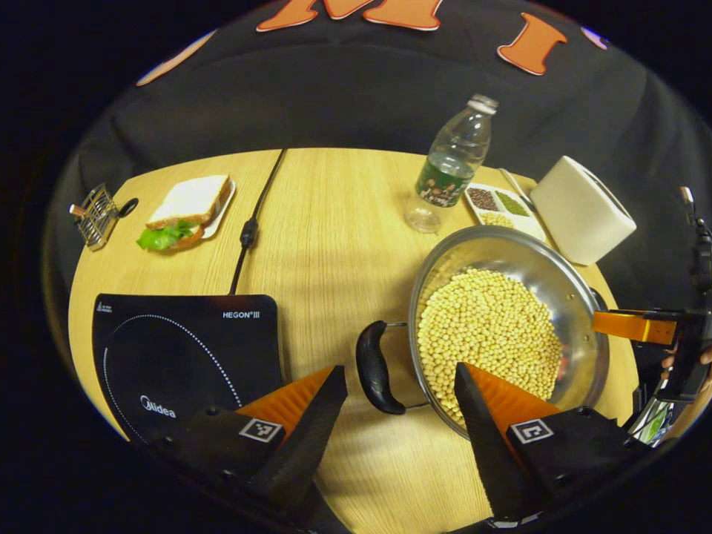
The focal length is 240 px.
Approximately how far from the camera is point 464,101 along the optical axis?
1.087 ft

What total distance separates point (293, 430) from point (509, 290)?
304 millimetres

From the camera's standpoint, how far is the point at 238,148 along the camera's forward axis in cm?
43.3

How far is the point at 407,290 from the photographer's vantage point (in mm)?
270

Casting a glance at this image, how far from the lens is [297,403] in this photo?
9.8 cm

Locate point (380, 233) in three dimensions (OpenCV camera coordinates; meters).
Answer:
(0.032, -0.050, 0.314)

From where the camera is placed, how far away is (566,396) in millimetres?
156

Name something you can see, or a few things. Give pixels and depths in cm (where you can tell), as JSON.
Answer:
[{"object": "wood-grain table", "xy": [340, 222], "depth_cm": 31.7}, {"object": "flat black induction cooktop", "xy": [184, 348]}, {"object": "round stainless-steel pot", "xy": [511, 327], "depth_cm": 23.4}]

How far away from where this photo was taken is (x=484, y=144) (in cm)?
19.2

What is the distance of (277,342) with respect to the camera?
187 mm

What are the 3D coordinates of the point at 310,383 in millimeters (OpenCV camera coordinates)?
(-30, 76, 122)

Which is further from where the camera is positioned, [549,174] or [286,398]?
[549,174]

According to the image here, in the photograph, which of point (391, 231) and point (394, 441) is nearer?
point (394, 441)

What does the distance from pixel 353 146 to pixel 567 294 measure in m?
0.52

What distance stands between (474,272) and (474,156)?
0.16 meters

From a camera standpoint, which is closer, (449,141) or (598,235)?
(449,141)

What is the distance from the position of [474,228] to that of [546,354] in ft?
0.71

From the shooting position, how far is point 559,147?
1.263 feet
